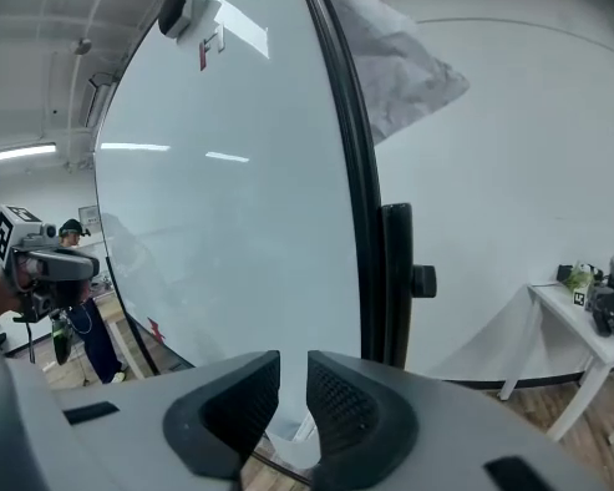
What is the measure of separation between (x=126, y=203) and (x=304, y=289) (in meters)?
0.552

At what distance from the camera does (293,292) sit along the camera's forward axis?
18.8cm

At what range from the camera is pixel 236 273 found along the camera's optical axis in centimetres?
22.1

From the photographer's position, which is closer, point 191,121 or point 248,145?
point 248,145

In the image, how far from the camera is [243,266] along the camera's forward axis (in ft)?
0.696

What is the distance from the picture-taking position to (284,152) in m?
0.160

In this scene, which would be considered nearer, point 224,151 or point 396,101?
point 396,101

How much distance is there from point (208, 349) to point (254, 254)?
0.846 feet

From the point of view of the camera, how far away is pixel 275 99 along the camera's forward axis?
151 mm

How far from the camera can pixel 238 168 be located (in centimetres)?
18.6

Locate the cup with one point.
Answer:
(294, 430)

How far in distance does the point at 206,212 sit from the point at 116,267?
2.748ft

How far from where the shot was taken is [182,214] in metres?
0.252

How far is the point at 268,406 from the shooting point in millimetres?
80

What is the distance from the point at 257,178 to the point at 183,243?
18.2cm

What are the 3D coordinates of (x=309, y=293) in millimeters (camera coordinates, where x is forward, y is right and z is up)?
(179, 3, -47)

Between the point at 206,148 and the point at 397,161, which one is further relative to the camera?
the point at 206,148

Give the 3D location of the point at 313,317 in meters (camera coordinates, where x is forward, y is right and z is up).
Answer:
(0.183, 0.007, -0.073)
